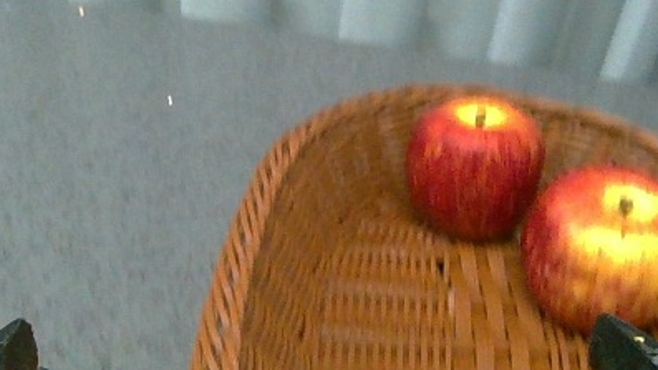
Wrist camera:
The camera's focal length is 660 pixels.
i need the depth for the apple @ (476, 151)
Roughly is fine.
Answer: About 32 centimeters.
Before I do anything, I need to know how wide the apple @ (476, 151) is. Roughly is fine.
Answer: About 7 centimeters.
